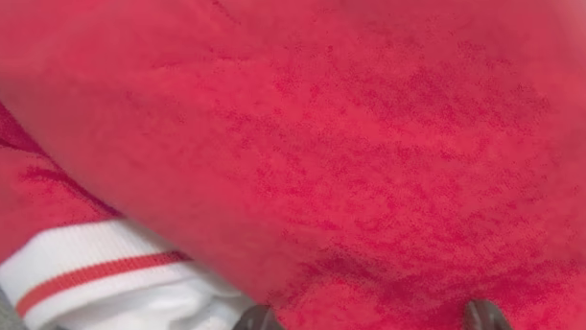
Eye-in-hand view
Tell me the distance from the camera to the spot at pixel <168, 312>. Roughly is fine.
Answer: As far as I can tell, the spot at pixel <168, 312> is 4 inches from the camera.
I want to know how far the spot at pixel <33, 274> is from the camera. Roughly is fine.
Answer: The z-distance from the camera to the spot at pixel <33, 274> is 4 inches.
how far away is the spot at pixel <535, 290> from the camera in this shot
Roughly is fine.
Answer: As far as I can tell, the spot at pixel <535, 290> is 4 inches from the camera.
